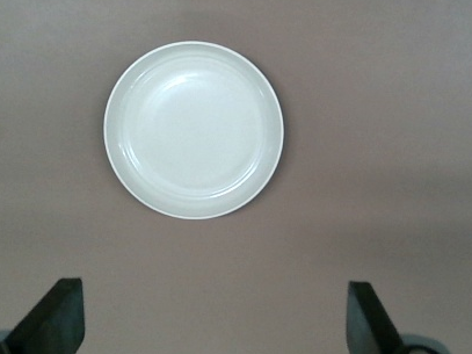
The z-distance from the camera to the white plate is 52 centimeters.
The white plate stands 2 centimeters high.
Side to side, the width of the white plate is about 20 centimeters.
